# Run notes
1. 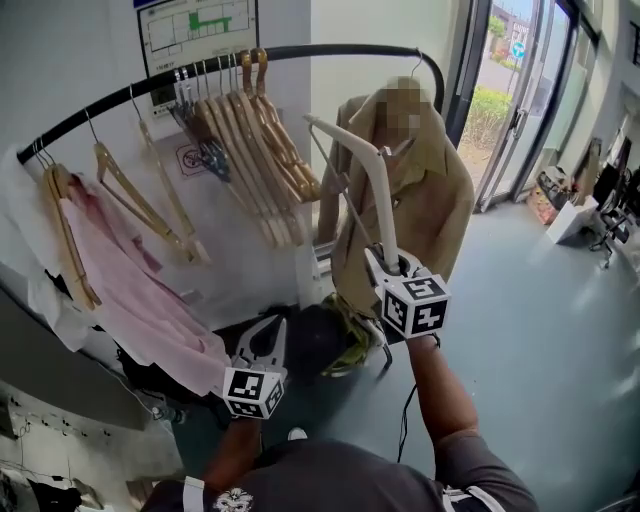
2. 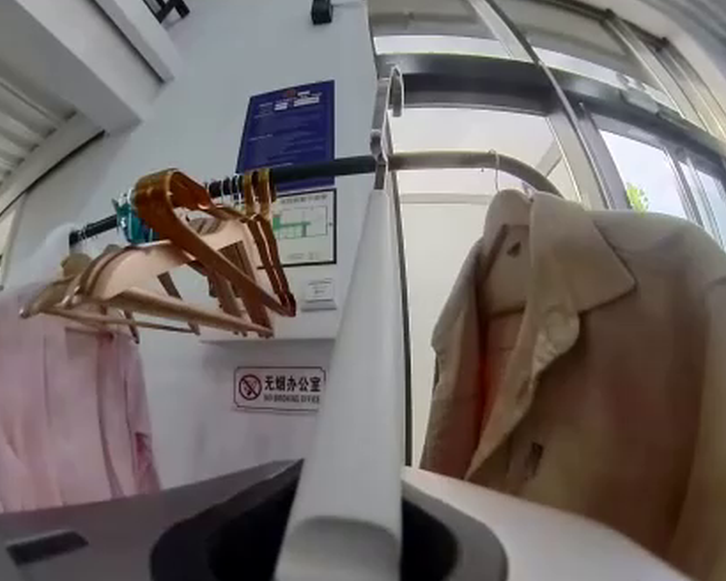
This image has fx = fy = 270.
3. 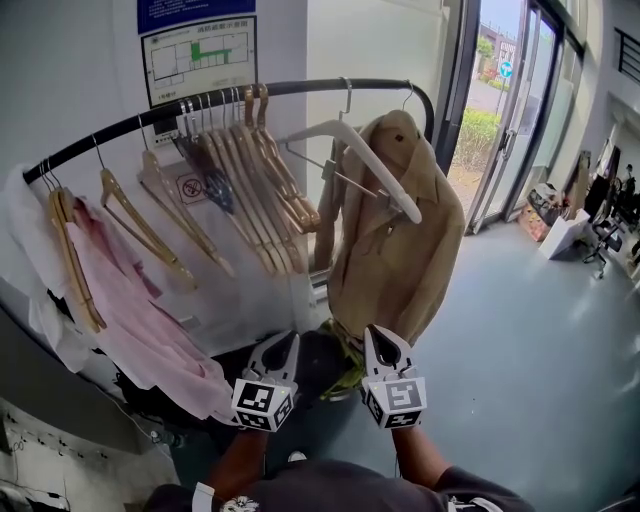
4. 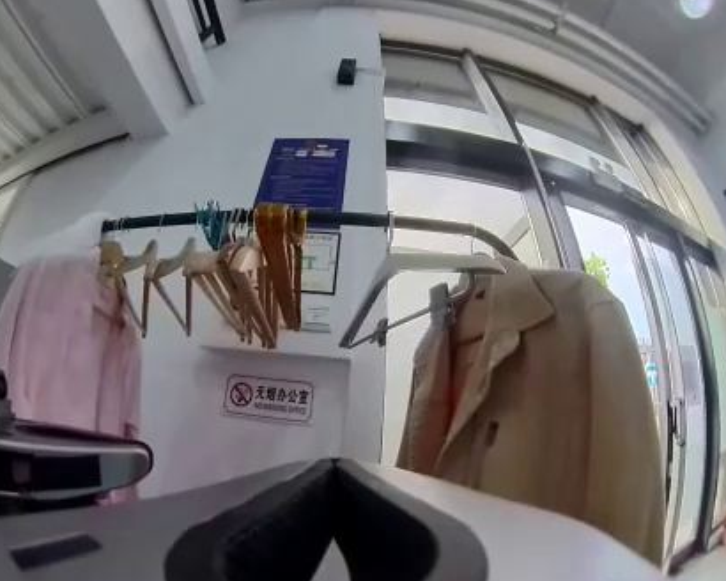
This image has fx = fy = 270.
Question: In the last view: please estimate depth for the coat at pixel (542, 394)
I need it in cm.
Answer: It's 25.3 cm away.

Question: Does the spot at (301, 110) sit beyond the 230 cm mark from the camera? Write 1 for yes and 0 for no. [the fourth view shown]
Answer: 0

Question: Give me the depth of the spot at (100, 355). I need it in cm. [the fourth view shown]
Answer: Roughly 39.2 cm from the viewpoint.

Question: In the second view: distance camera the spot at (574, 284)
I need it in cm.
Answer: Its depth is about 18.8 cm.

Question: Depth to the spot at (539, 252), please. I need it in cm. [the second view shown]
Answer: Approximately 22.5 cm.

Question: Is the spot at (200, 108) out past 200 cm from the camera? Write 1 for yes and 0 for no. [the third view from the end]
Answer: 0

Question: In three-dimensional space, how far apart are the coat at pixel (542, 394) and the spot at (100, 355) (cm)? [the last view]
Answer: Best guess: 75.4 cm.

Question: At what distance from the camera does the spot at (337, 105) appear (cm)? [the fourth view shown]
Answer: Somewhere near 116.2 cm.

